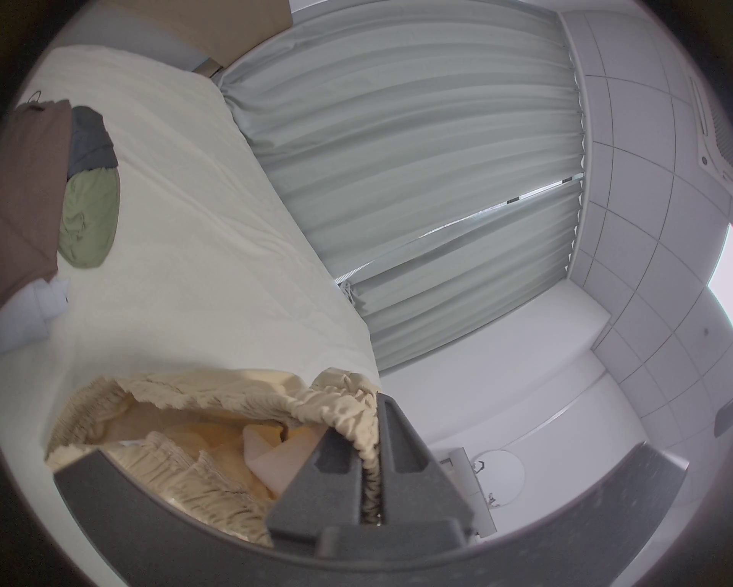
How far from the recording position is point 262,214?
2.229 ft

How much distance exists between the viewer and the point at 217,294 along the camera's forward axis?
33.8 cm

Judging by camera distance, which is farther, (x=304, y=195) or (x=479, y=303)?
(x=479, y=303)

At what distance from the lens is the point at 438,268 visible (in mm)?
1431

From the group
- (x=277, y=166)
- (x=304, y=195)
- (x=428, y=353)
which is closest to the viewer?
(x=277, y=166)

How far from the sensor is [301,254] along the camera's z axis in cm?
93.9

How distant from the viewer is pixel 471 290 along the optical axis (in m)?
1.684

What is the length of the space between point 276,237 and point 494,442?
9.294 feet

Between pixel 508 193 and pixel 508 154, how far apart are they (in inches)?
11.24

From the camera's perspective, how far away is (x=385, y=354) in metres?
1.958

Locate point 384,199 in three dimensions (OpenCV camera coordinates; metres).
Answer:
(0.108, -0.556, 1.096)

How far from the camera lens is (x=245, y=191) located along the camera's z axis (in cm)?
60.1

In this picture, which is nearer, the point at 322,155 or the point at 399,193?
the point at 322,155

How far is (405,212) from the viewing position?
116.7 cm

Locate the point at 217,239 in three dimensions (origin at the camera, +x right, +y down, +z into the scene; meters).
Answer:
(-0.350, -0.129, 0.389)

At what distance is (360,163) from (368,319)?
119.6cm

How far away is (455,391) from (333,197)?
2.047m

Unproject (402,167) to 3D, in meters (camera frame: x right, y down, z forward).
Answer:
(0.204, -0.711, 0.993)

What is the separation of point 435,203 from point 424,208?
8.4cm

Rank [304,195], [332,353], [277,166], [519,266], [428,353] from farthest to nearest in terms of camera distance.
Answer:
1. [428,353]
2. [519,266]
3. [304,195]
4. [277,166]
5. [332,353]

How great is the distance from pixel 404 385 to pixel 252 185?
7.084 feet

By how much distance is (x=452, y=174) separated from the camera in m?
1.050

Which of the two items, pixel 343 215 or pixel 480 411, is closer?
pixel 343 215
